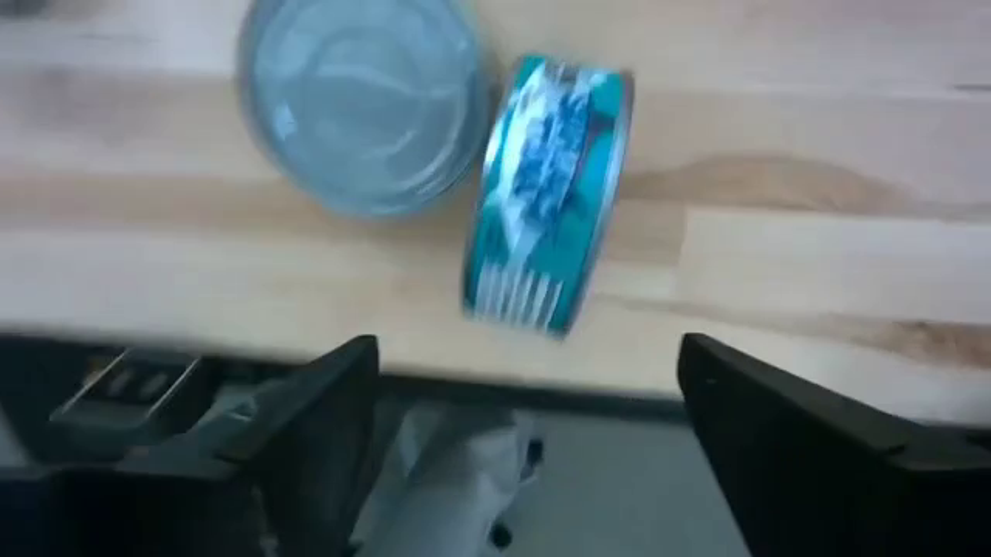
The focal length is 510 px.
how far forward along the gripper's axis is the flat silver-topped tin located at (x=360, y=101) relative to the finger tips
8.1 cm
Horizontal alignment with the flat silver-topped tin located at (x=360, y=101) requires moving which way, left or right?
left
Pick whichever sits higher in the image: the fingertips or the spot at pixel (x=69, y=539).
the fingertips
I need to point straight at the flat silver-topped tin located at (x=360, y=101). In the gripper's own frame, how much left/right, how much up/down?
5.5 cm to the left; 5.2 cm up
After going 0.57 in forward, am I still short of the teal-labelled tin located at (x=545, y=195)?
yes
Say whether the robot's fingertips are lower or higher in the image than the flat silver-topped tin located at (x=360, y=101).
lower
